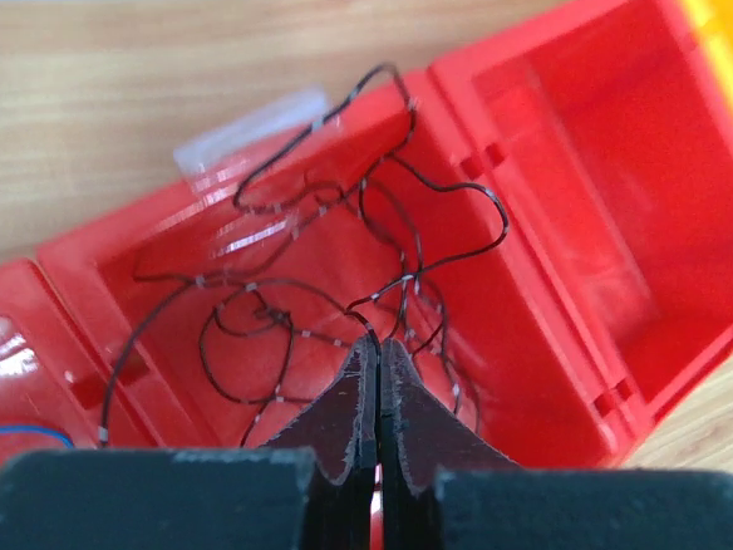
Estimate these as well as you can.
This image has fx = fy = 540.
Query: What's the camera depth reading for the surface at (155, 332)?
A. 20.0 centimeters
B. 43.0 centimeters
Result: A. 20.0 centimeters
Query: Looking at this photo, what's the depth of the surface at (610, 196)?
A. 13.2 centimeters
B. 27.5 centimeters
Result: B. 27.5 centimeters
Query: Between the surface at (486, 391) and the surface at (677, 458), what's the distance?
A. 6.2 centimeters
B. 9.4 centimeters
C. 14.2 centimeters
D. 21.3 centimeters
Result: C. 14.2 centimeters
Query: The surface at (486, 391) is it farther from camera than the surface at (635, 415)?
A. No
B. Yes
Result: B. Yes
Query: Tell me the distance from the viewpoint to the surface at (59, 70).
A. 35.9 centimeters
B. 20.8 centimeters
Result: B. 20.8 centimeters
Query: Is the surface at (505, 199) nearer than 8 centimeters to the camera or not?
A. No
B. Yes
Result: A. No
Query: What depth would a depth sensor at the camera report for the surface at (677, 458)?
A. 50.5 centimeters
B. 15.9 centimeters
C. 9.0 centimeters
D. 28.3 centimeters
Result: D. 28.3 centimeters
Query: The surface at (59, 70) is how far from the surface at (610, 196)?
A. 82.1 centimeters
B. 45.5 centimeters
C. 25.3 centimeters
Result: C. 25.3 centimeters
